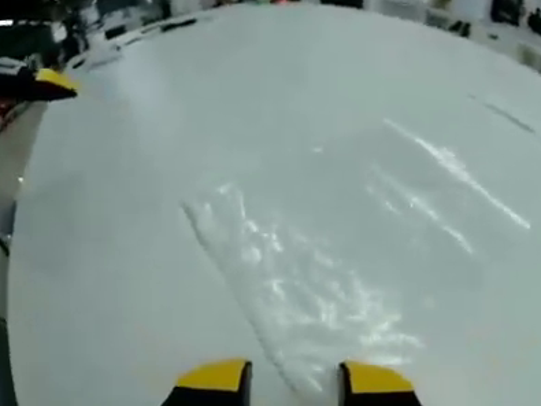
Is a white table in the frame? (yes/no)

yes

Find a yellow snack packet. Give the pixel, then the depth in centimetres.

not in view

